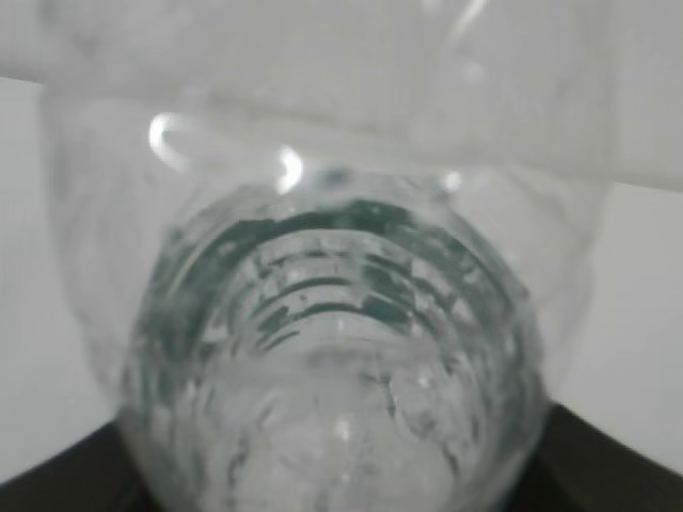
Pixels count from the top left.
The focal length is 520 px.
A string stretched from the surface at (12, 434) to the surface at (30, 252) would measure 142 millimetres.
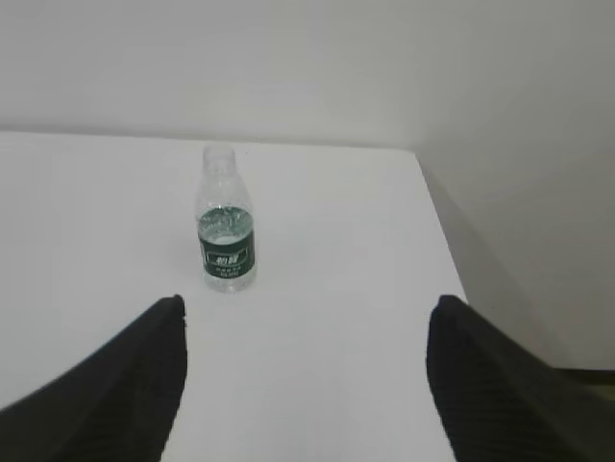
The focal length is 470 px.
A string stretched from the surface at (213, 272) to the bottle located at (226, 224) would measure 67 millimetres.
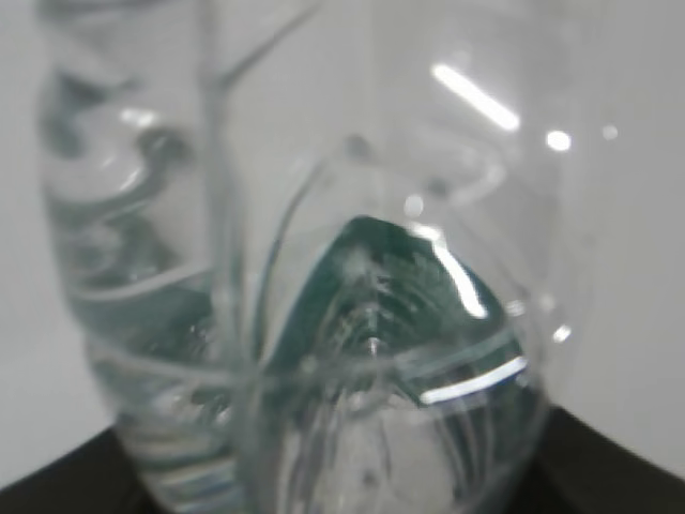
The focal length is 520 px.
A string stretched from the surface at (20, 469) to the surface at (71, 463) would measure 241 millimetres.
